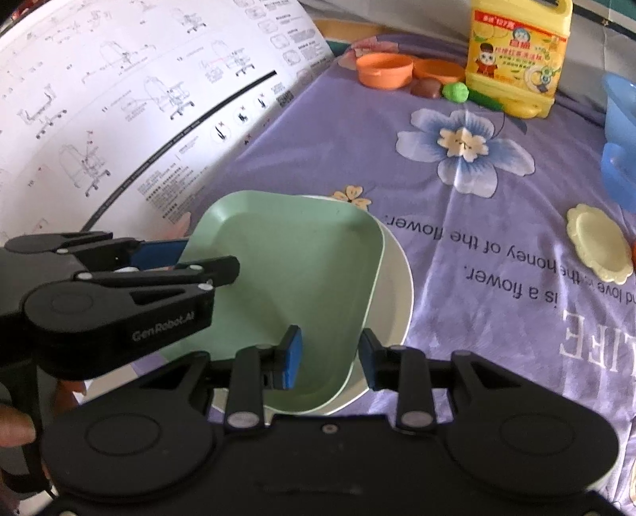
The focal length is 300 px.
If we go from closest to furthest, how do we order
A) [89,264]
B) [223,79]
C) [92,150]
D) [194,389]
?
1. [194,389]
2. [89,264]
3. [92,150]
4. [223,79]

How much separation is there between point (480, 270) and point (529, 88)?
1.065 ft

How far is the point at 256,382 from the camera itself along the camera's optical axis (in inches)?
2.82

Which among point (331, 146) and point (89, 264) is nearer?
point (89, 264)

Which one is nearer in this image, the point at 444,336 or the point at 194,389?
the point at 194,389

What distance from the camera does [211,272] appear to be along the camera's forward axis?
0.164 meters

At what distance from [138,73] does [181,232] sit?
0.844ft

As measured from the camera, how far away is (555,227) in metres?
0.226

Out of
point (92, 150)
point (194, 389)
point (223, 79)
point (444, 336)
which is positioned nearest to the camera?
point (194, 389)

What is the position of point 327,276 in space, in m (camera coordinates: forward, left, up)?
(0.178, 0.001, -0.009)

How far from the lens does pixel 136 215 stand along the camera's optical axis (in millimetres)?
301

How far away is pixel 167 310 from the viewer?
103 mm

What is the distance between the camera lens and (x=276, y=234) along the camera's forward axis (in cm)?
19.9

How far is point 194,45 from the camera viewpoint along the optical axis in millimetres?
335

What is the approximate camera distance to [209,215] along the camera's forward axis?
21.0 centimetres

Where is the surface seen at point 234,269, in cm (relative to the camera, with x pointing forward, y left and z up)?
(18.0, 6.0, -0.5)

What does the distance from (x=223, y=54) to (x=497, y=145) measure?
16.88 inches

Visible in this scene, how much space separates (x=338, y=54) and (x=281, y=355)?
0.681 meters

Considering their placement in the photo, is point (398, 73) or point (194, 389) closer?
point (194, 389)

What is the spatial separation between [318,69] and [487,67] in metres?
0.345

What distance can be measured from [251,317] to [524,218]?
10.05 inches

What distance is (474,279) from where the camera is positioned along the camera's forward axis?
213 millimetres

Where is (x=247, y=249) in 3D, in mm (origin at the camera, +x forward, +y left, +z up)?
(197, 56, 8)
